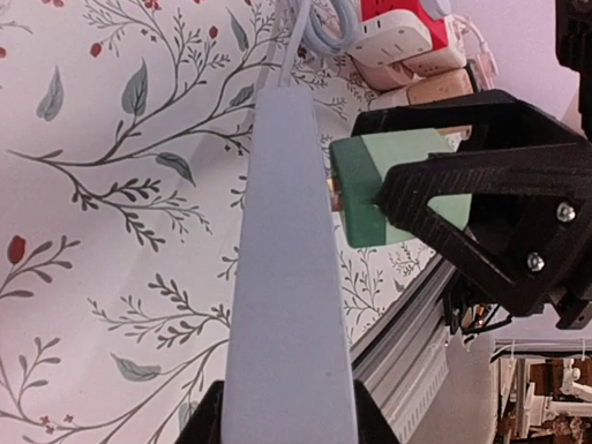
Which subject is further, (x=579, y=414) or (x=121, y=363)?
(x=579, y=414)

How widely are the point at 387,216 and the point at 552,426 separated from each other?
4.363 meters

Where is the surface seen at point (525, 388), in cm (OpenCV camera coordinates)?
(77.1, 56.8, 109.7)

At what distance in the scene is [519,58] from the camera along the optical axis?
587 mm

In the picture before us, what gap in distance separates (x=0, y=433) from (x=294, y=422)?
0.135m

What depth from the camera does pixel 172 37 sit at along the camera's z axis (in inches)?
7.72

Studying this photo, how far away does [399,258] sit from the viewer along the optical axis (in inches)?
15.49

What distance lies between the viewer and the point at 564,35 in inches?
4.68

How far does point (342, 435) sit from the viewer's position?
68 millimetres

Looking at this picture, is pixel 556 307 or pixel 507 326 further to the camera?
pixel 507 326

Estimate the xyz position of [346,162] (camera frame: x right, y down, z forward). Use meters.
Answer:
(0.018, -0.021, 0.135)

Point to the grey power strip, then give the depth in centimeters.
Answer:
(289,272), 9.7 centimeters

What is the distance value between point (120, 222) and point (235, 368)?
0.117 m

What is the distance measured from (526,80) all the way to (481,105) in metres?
0.589

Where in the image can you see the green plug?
[359, 175]

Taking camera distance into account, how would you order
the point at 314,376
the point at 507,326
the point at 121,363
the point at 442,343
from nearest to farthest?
the point at 314,376
the point at 121,363
the point at 442,343
the point at 507,326

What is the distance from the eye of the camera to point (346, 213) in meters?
0.128

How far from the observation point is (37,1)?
0.134m

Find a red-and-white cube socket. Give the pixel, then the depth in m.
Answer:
(399, 24), 0.280 m

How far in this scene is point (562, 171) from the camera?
3.99 inches
